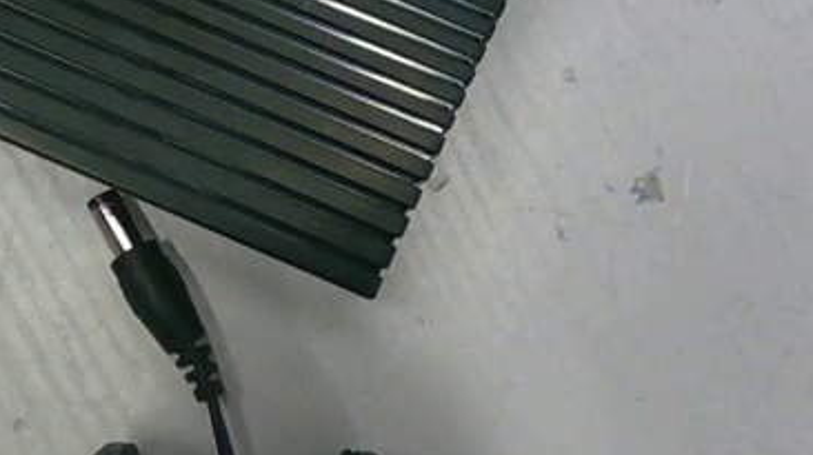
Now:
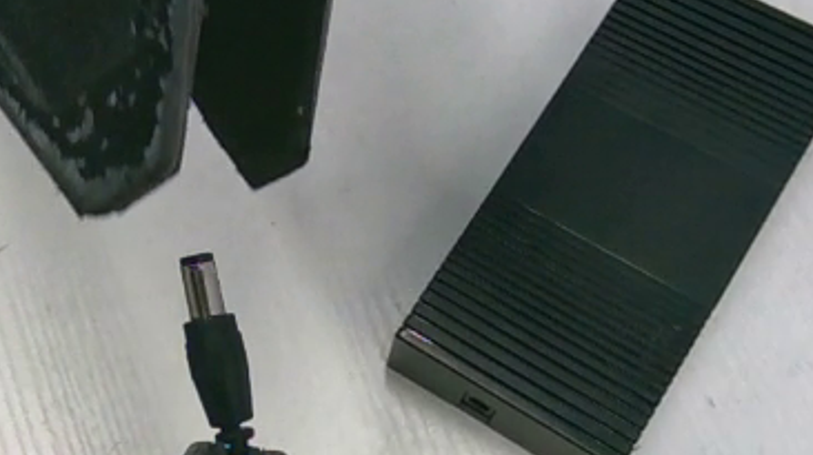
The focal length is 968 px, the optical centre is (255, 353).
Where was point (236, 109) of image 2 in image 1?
out of view
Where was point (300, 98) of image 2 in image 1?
moved
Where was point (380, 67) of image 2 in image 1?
out of view
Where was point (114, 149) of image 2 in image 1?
moved
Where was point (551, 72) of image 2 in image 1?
out of view
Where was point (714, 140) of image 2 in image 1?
out of view
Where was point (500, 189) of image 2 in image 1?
out of view
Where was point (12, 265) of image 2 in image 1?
out of view
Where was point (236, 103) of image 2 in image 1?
out of view
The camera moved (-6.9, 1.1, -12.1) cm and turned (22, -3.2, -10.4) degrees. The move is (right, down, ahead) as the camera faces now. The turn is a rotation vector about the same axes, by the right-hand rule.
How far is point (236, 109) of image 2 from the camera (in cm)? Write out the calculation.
In image 1: out of view, so can't triangulate
Depth by eye: about 17.8 cm
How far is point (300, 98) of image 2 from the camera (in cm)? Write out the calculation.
In image 1: it moved, so can't triangulate
Depth by eye: about 17.6 cm
